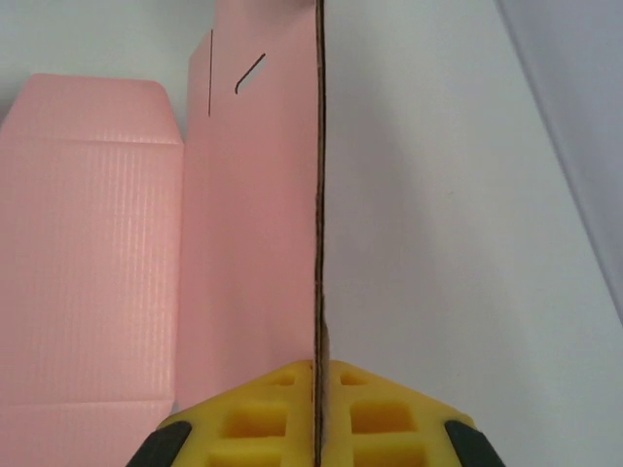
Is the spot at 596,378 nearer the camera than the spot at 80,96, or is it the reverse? The spot at 80,96
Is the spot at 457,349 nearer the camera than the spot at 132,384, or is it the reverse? The spot at 132,384
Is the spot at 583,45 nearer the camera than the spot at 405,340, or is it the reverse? The spot at 405,340
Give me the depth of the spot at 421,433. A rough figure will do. 6 cm
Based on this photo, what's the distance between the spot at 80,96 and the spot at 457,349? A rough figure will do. 33 cm
